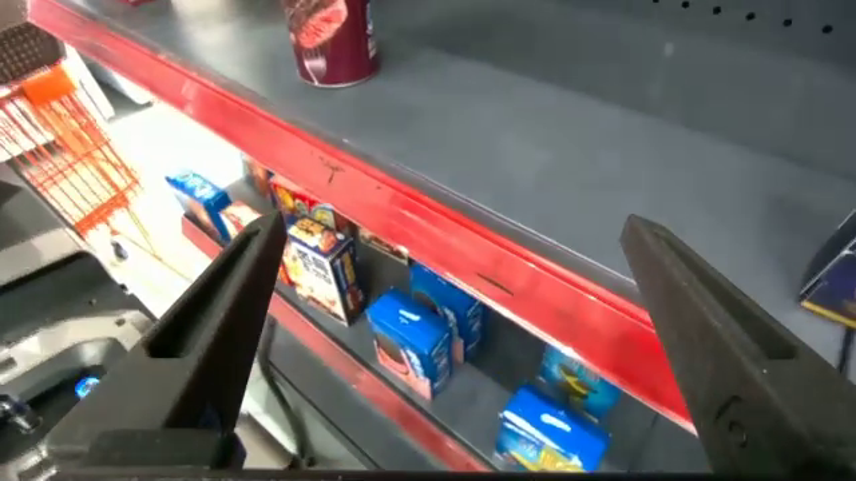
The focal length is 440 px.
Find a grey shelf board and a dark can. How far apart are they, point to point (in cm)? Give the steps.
Grey shelf board: at (569, 114), depth ≈ 29.7 cm
Dark can: at (331, 27), depth ≈ 31.0 cm
Gap in the image plane ≈ 17.8 cm
Depth gap = 31.0 − 29.7 = 1.3 cm
Total distance = √(gap in the image plane² + depth gap²) = √(17.8² + 1.3²) = 17.8 cm
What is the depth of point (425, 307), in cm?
53.2
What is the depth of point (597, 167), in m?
0.259
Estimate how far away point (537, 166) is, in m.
0.264
